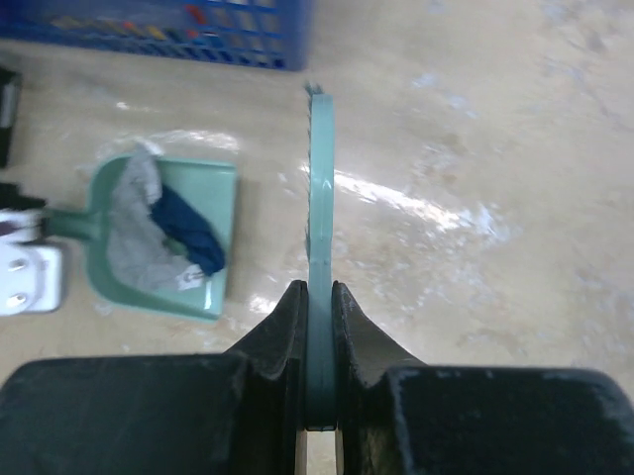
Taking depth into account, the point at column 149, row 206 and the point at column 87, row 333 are 6 inches apart.
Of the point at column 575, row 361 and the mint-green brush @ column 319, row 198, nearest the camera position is the mint-green brush @ column 319, row 198.
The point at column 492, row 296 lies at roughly 15 inches from the camera.
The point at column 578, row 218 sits 15 inches from the camera.
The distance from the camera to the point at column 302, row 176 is 15 inches.
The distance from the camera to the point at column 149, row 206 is 14 inches.
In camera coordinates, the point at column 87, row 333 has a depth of 16 inches.
